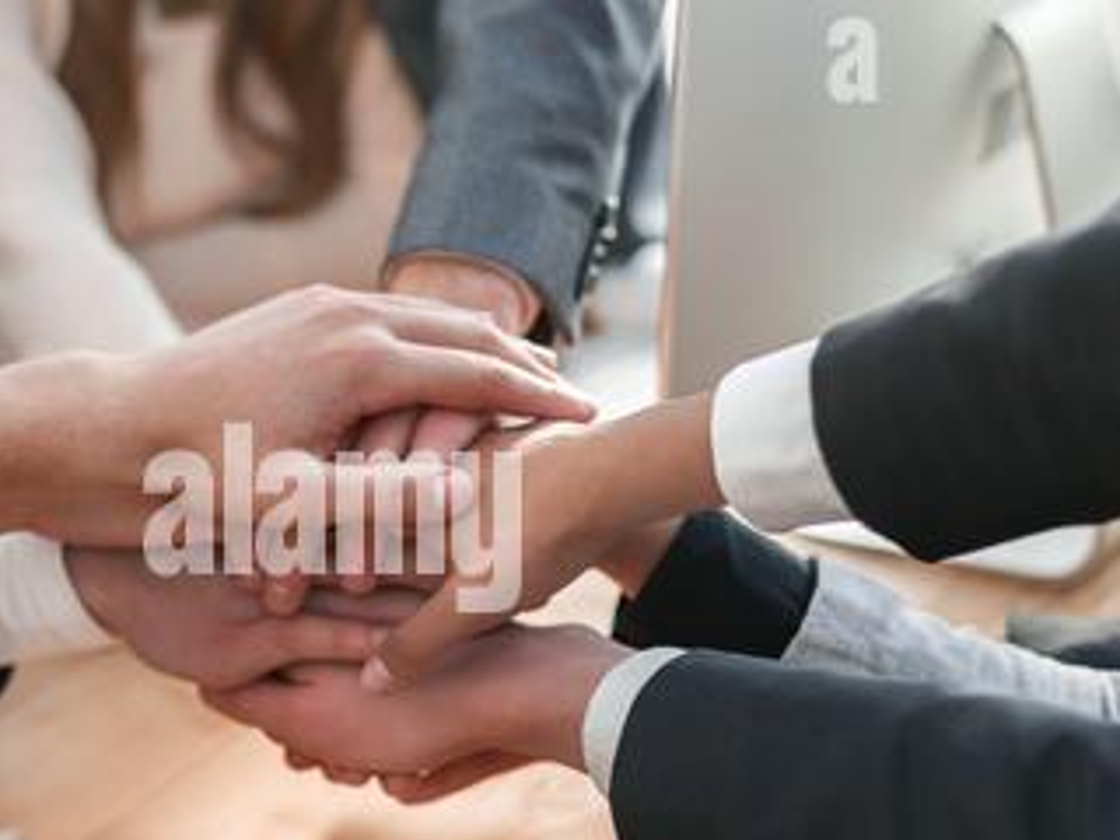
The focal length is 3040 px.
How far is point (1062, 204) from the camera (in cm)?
137.5
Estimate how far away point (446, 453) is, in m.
1.220
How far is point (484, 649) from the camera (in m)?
1.195
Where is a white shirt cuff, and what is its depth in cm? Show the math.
Location: (775, 442)
Edge pixels: (757, 358), (789, 526)
Size in pixels = sqrt((789 - 757)^2 + (526 - 358)^2) = 171 px
Physical size ≈ 6.2 cm
Distance from the camera = focal length * physical size / size in pixels = 3040 * 6.2 / 171 = 110.2 cm
